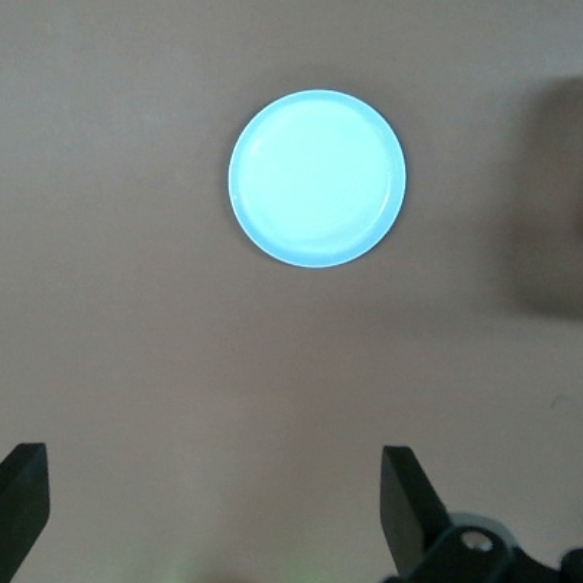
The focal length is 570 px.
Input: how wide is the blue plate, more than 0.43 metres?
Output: No.
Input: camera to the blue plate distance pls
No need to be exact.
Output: It's about 0.61 metres away.
